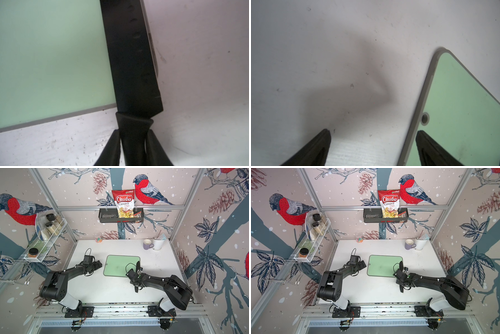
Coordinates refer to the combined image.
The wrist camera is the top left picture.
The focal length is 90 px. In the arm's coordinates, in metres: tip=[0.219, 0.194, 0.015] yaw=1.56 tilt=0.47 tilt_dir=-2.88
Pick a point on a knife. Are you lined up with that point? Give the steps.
Knife: pixel (133, 62)
Spot straight below the gripper: (132, 135)
Gap right in the picture ≈ 0.000 m
Gap up in the picture ≈ 0.068 m
Picture right, in the arm's axes = (cos(yaw), sin(yaw)) = (cos(1.56), sin(1.56)) = (0.011, 1.000)
Picture up, in the arm's axes = (-sin(yaw), cos(yaw)) = (-1.000, 0.011)
Move = gap right * picture right + gap up * picture up = 0.000 * (0.011, 1.000) + 0.068 * (-1.000, 0.011) = (-0.068, 0.001) m
New position = tip + move = (0.219, 0.194) + (-0.068, 0.001) = (0.151, 0.195) m
Distance to move = sqrt((-0.068)^2 + 0.001^2) = 0.068 m
Lined up (within 0.02 m)? 0.068 >= 0.02, so no
